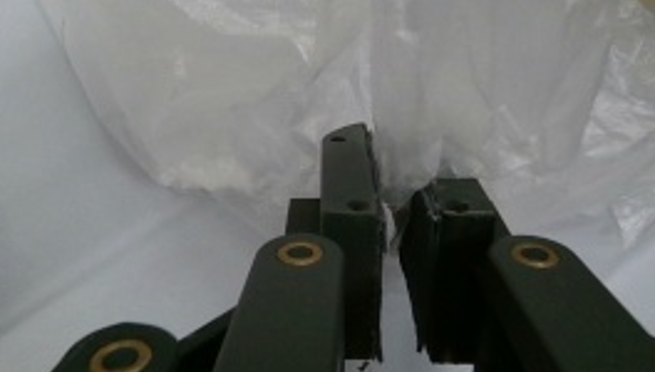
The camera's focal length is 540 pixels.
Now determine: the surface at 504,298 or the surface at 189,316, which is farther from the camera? The surface at 189,316.
